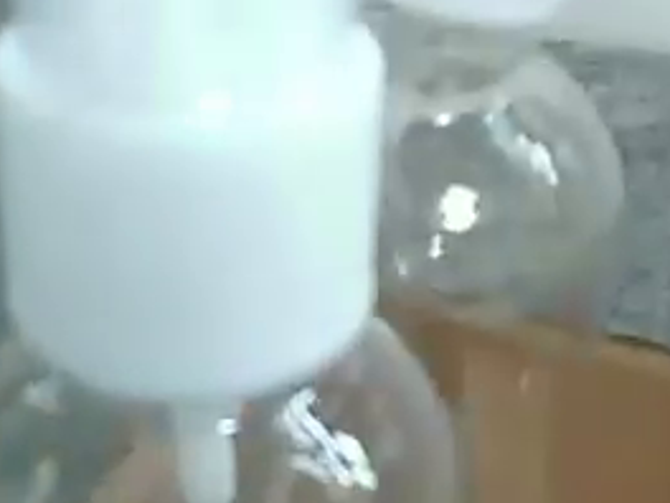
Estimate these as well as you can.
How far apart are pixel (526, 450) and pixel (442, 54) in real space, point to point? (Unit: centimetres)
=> 9.0
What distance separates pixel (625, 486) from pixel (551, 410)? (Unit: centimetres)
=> 1.6
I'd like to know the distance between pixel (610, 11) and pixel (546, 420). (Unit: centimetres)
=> 15.6
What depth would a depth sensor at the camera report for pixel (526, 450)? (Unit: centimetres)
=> 17.0
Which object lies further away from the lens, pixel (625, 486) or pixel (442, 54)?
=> pixel (625, 486)
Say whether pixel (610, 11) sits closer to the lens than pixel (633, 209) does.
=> No.
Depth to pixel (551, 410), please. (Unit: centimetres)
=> 16.7
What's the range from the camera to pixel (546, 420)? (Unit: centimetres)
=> 16.9
